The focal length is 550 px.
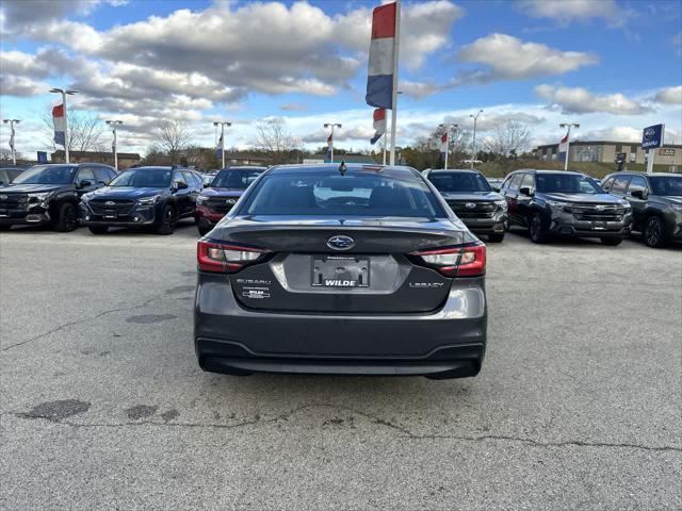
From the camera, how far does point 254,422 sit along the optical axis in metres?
3.40

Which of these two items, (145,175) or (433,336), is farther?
(145,175)

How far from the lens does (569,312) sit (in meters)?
6.29

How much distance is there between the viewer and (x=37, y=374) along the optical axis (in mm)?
4109

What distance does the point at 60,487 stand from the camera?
266cm

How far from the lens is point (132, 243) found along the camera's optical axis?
11977 millimetres

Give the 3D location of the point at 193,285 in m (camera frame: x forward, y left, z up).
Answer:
(7.36, 1.98, -0.41)

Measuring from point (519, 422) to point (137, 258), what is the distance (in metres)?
7.99

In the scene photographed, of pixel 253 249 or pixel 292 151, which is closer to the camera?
pixel 253 249

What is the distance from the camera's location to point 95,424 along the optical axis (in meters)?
3.32

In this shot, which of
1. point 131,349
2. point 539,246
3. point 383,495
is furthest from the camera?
point 539,246

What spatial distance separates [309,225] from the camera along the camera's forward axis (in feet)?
10.5

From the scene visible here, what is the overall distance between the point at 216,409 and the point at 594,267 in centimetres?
803

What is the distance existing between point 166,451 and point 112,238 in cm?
1072

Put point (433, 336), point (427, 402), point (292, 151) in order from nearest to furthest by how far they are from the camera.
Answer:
point (433, 336) < point (427, 402) < point (292, 151)

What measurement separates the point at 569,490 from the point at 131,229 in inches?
541

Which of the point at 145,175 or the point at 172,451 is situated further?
the point at 145,175

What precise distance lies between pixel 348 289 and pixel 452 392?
1353 millimetres

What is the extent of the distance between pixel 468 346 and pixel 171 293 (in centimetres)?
468

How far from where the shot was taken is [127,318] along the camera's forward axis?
5.69 m

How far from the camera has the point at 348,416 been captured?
349cm

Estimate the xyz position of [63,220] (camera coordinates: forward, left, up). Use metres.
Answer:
(13.63, 6.89, 0.86)

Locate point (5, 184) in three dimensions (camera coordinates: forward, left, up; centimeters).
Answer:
(1423, 869, 184)
